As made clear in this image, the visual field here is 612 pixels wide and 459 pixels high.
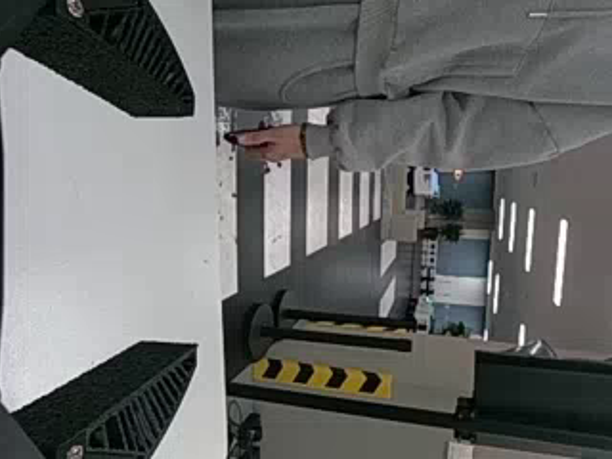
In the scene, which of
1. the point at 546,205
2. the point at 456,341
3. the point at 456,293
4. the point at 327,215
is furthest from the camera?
the point at 456,293

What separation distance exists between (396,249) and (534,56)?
28.185ft

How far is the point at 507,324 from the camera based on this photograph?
373.60 inches

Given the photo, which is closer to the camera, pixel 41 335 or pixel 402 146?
pixel 41 335

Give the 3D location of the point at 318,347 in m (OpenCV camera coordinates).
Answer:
(0.082, 0.725, 2.568)

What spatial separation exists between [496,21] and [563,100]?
0.494 feet

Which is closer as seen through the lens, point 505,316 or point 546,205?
point 546,205

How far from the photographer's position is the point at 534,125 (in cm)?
60.2

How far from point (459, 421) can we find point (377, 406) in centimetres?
27.5

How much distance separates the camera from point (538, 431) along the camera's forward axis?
1.230 metres

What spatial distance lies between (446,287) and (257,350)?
11913mm

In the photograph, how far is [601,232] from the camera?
416.8cm

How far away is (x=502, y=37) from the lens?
1.708 feet

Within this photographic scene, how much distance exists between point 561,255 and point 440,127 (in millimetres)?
5935

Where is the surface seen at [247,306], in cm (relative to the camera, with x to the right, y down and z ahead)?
(-31.4, 42.8, 234.3)

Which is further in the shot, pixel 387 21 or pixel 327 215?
pixel 327 215

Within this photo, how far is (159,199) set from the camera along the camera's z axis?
459 millimetres

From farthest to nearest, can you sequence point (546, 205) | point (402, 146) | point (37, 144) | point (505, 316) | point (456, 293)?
point (456, 293) > point (505, 316) > point (546, 205) > point (402, 146) > point (37, 144)

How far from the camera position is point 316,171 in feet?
10.874

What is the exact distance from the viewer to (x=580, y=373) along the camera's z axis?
1.290 m

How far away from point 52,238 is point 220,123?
1707 millimetres

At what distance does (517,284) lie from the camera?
8.564 metres

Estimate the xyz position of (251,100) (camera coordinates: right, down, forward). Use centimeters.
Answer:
(-9.1, -22.0, 71.8)
